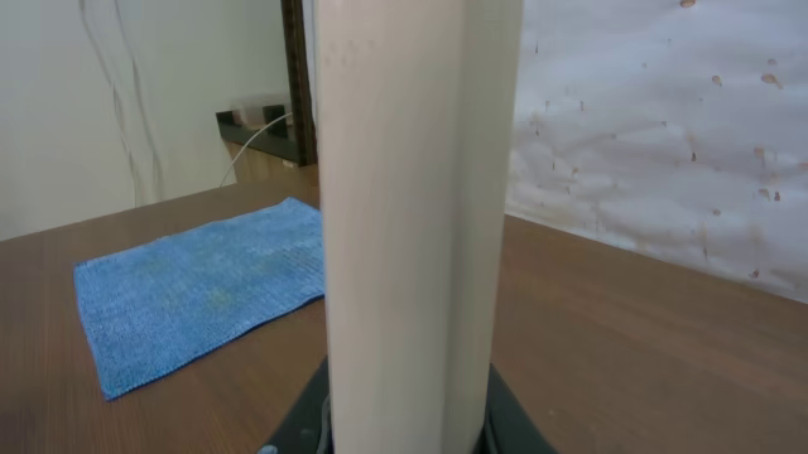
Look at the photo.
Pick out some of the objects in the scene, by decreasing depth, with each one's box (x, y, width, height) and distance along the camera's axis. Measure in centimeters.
dark framed mirror: [216, 0, 102, 166]; 118.6 cm
blue cloth: [74, 198, 250, 202]; 41.4 cm

